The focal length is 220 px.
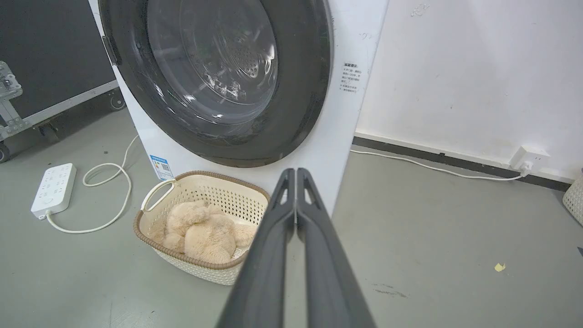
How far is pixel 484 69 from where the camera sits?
2.382 feet

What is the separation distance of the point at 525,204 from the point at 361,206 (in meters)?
0.631

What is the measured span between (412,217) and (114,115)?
5.004ft

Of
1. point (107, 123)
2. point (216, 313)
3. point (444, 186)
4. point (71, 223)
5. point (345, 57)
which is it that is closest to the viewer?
point (345, 57)

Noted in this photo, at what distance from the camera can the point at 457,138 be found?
2.903 ft

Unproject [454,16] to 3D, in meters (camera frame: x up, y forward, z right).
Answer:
(0.451, 0.676, 0.516)

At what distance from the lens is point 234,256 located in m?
0.563

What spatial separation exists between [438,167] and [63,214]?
139.6 centimetres

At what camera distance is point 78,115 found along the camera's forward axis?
3.986 feet

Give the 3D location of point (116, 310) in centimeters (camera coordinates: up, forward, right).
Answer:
(-34.4, 49.5, -39.8)

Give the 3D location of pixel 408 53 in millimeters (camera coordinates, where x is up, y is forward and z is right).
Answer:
(379, 777, 420)

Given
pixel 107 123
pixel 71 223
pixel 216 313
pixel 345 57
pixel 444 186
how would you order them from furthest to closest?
pixel 107 123
pixel 444 186
pixel 71 223
pixel 216 313
pixel 345 57

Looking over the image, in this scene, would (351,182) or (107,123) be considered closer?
(351,182)

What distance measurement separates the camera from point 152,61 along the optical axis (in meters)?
0.493

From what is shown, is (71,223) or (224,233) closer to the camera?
(224,233)

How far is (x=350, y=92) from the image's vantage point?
0.386 meters

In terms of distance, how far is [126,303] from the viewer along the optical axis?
0.508 m

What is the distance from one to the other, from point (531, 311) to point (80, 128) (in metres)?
1.848

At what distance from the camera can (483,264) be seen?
2.016 feet

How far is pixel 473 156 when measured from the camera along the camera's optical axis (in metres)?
0.903

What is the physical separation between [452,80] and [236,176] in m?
0.811

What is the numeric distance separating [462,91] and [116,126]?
5.060 feet
